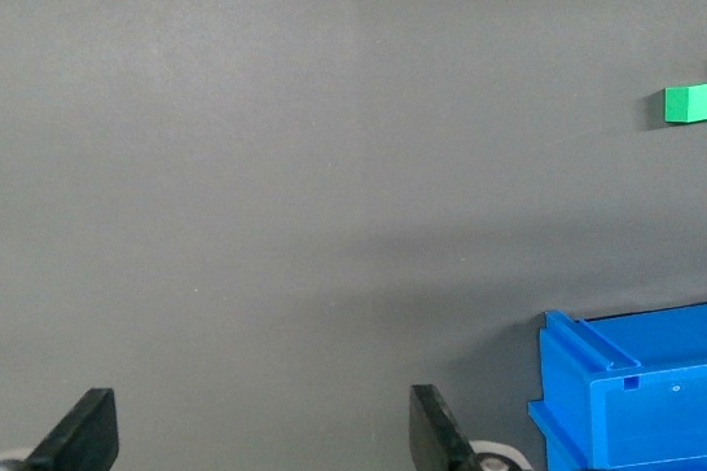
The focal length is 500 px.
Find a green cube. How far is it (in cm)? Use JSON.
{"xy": [685, 102], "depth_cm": 50.2}
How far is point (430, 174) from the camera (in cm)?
54.5
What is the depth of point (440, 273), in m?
0.572
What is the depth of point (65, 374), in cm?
61.4
